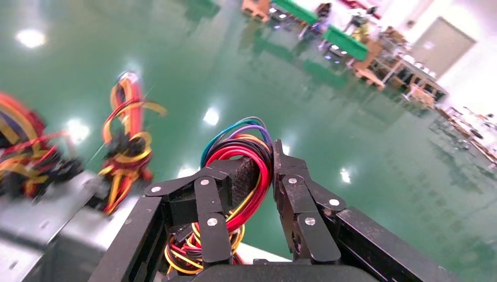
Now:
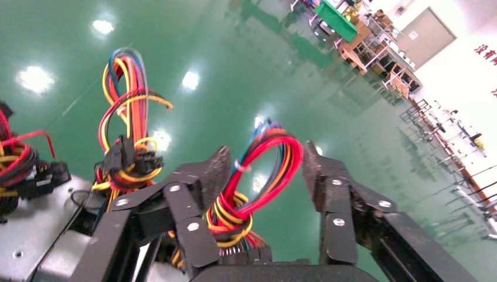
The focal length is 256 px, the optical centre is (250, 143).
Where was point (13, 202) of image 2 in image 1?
[43, 188]
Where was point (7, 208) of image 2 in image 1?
[39, 193]
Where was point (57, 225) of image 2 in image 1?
[74, 205]
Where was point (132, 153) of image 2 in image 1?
[126, 143]
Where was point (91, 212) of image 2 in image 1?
[99, 195]
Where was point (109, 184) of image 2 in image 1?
[111, 167]
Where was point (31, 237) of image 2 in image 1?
[54, 213]
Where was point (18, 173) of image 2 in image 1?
[45, 163]
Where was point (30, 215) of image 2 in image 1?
[54, 198]
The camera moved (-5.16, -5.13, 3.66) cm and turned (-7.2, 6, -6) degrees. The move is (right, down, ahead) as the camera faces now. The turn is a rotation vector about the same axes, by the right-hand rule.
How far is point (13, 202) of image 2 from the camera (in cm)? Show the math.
Same point in image 1: (43, 188)
Lens distortion: small
Without the rotation = (43, 188) rotated by (7.2, -6, 6) degrees = (-6, 133)
Disparity in y = 133 - 202 = -69 px
Pixels from centre = 133 - 143 = -10 px
Depth = (focal length · move down - pixels from centre · move ahead) / disparity = (256 · (-5.13) - (-10) · 3.66) / (-69) = (-1313.28 - (-36.6)) / (-69) = -1276.68 / (-69) = 18.5 cm
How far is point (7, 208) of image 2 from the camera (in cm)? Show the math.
Same point in image 1: (39, 193)
Lens distortion: small
Without the rotation = (39, 193) rotated by (7.2, -6, 6) degrees = (-10, 138)
Disparity in y = 138 - 208 = -70 px
Pixels from centre = 138 - 143 = -5 px
Depth = (focal length · move down - pixels from centre · move ahead) / disparity = (256 · (-5.13) - (-5) · 3.66) / (-70) = (-1313.28 - (-18.3)) / (-70) = -1294.98 / (-70) = 18.5 cm
